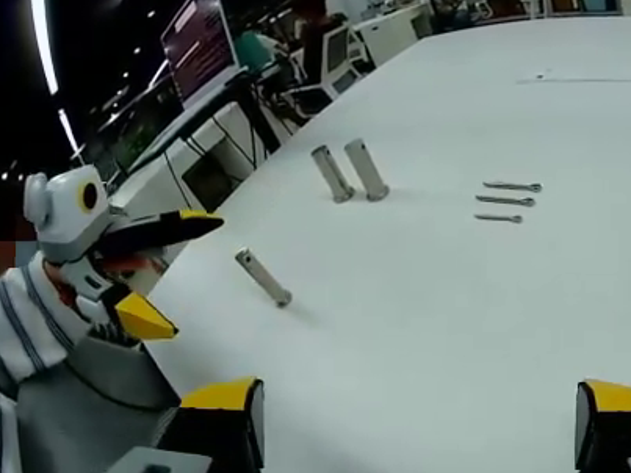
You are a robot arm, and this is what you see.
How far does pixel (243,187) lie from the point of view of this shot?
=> 60.0 cm
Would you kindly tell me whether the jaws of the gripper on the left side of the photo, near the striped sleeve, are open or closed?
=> The jaws of that gripper are open.
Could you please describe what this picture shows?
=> The picture shows a white table with metal clevis-style pins and thin cotter pins on it, a hand-held gripper with yellow-tipped jaws on the left, the camera's own gripper tips at the bottom, and an office with desks, chairs and a screen in the background.
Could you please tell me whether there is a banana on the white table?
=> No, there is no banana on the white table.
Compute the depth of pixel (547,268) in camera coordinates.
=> 17.7 cm
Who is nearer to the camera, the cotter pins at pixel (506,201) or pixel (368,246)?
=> the cotter pins at pixel (506,201)
